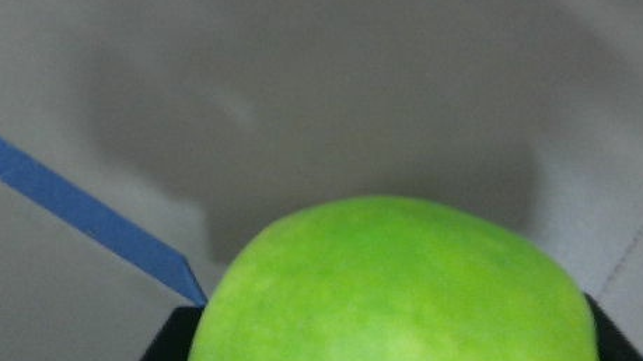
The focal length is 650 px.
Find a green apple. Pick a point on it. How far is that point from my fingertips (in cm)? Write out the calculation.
Where the fingertips would meet: pixel (375, 318), depth ~ 16.0 cm
Green apple: pixel (370, 307), depth ~ 11.9 cm
Forward = object depth - fingertip depth = 11.9 - 16.0 = -4.1 cm
Right of the fingertips ~ -0.4 cm
Down from the fingertips ~ -1.7 cm
Total distance = sqrt(forward**2 + right**2 + down**2) = sqrt((-4.1)**2 + (-0.4)**2 + (-1.7)**2) = 4.5 cm
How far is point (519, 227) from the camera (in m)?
0.163
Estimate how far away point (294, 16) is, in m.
0.145
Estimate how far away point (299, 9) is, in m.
0.145
